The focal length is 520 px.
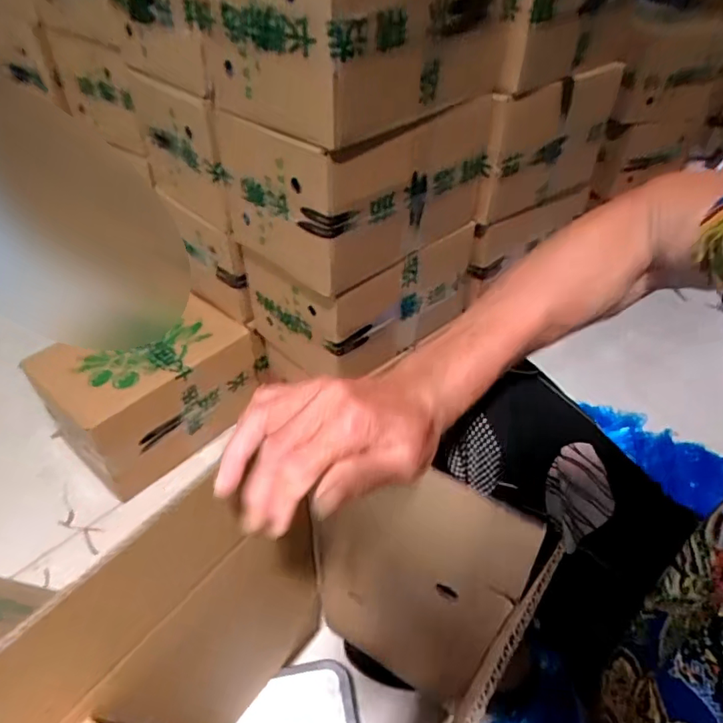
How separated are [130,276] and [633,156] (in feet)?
3.751

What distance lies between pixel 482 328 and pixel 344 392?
11.9 cm

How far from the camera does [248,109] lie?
58.3 cm

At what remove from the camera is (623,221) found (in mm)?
360

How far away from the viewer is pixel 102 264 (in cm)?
107.2

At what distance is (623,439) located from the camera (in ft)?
2.953

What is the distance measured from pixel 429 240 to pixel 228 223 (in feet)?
0.938

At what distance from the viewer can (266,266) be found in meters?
0.736

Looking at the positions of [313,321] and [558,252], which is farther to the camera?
[313,321]

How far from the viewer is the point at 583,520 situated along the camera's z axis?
41.8cm

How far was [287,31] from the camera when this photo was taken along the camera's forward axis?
48.4 centimetres

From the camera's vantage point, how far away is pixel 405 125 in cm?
61.4

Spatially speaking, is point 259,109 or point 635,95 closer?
point 259,109

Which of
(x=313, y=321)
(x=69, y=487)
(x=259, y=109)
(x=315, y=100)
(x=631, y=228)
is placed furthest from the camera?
(x=69, y=487)

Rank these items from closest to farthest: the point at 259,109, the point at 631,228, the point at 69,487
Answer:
the point at 631,228 → the point at 259,109 → the point at 69,487

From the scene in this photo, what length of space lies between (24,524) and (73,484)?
8.4 cm

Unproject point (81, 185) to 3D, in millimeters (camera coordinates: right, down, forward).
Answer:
(-566, -357, 1062)

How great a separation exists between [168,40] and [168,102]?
0.079 meters

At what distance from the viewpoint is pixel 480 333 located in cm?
35.6

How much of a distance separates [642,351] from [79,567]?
1110 mm

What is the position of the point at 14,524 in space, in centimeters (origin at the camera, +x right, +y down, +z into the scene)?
(-52.7, 24.8, 79.6)

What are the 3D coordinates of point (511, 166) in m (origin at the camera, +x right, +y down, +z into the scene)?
(0.216, -0.281, 0.756)
